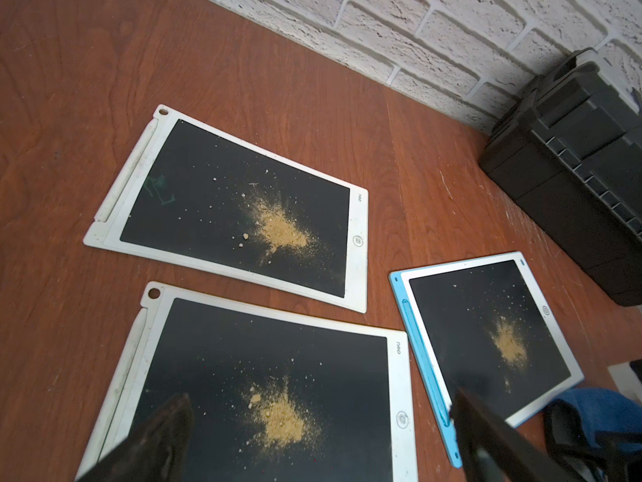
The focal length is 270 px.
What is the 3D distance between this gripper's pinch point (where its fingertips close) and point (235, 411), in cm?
14.4

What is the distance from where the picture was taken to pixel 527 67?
1.677 feet

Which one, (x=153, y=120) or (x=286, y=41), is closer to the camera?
(x=153, y=120)

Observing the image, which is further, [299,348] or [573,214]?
[573,214]

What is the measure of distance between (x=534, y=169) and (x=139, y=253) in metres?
0.571

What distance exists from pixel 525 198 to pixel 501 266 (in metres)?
0.166

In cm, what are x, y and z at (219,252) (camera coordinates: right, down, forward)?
(-9.3, 1.0, 24.8)

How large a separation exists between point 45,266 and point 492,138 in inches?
26.06

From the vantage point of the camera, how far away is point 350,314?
0.902 feet

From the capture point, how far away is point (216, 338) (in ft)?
0.716

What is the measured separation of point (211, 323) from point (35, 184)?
0.559ft

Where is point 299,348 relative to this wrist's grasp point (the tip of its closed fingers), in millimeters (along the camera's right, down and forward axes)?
(-21, 37, 146)

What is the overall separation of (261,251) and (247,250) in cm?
1.3

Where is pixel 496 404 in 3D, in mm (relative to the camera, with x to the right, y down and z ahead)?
(198, 173, 298)

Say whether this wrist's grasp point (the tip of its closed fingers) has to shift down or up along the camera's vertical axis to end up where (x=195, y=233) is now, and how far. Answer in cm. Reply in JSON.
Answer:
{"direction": "up", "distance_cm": 5.9}

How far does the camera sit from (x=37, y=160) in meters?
0.223

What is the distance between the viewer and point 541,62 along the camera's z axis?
1.652 feet

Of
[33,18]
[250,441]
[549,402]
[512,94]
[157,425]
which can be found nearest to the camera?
[157,425]

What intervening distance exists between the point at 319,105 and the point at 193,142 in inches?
7.61

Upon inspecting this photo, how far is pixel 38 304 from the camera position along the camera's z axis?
0.609ft

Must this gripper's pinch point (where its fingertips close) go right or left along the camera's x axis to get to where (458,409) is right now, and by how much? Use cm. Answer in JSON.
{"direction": "right", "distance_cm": 4.6}

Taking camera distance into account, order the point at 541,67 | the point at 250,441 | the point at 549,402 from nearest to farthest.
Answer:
the point at 250,441 → the point at 549,402 → the point at 541,67

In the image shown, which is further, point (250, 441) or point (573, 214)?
point (573, 214)

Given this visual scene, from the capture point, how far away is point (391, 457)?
232 mm

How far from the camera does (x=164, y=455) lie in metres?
0.079

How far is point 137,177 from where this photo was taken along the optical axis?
0.809 ft

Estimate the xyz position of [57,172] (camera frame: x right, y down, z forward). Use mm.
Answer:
(-216, -53, 225)
